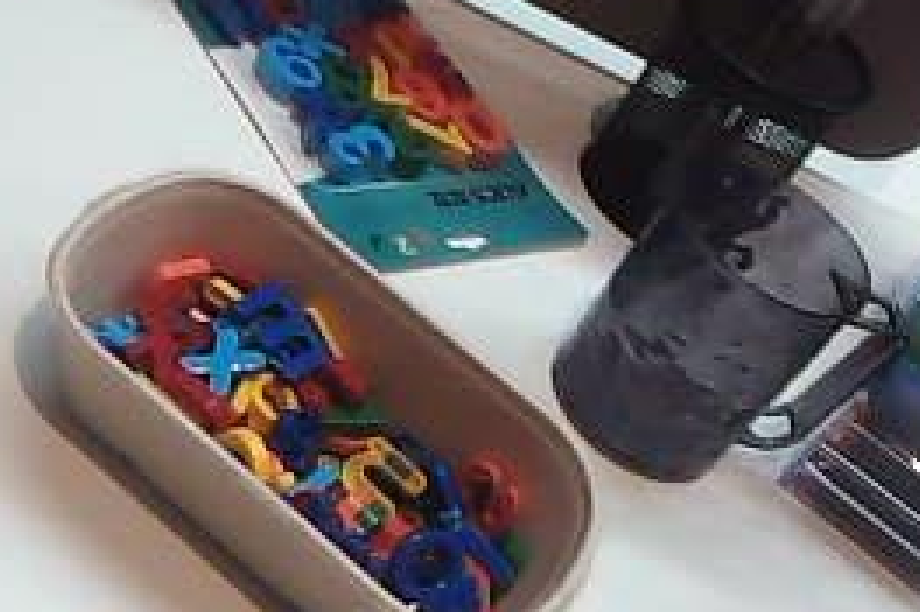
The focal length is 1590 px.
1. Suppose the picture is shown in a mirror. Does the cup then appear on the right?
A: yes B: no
B
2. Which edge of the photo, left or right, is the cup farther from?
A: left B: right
A
